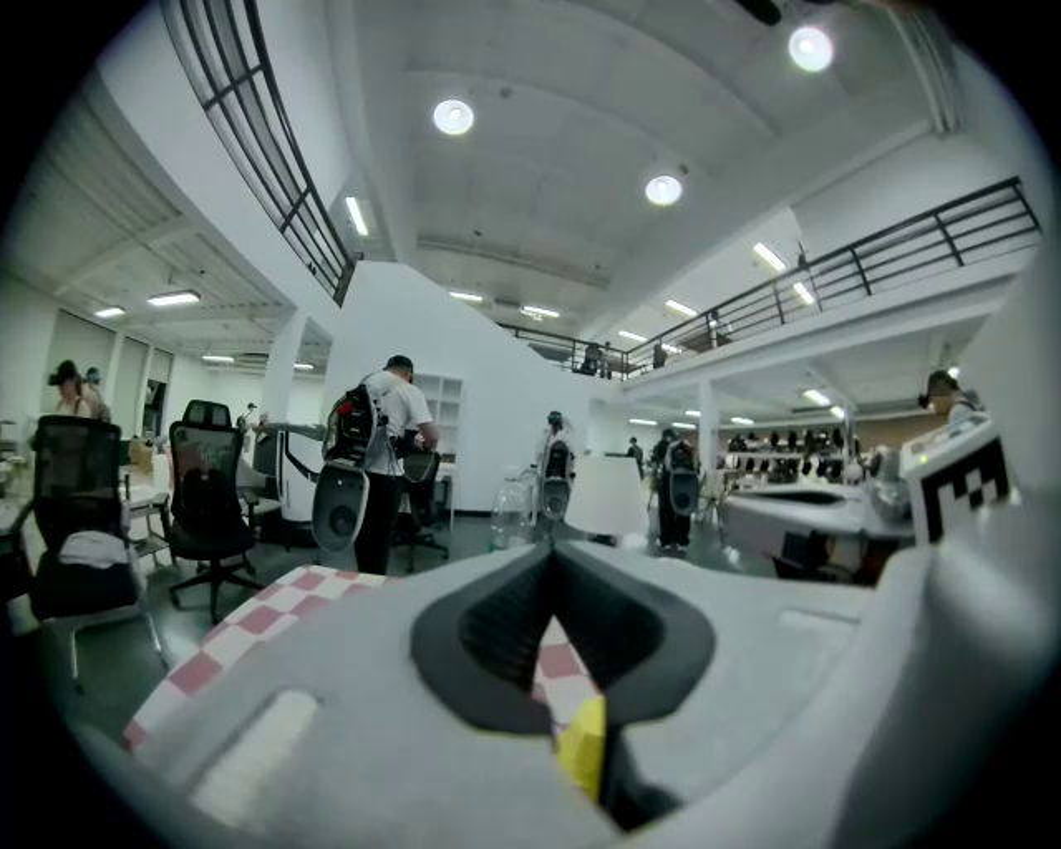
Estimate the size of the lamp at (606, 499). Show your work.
Actual size ≈ 17.1 cm
Edges: (606, 456), (606, 534)
Size in the image = 534 − 456 = 78 px
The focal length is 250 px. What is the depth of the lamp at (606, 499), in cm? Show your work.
Distance from the camera = focal length × actual size / size in the image = 250 × 17.1 / 78 = 54.8 cm
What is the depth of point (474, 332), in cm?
310.7
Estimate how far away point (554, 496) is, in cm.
273.4
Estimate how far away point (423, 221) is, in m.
3.981
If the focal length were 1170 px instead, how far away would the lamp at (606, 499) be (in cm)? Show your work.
Distance from the camera = focal length × actual size / size in the image = 1170 × 17.1 / 78 = 256.5 cm
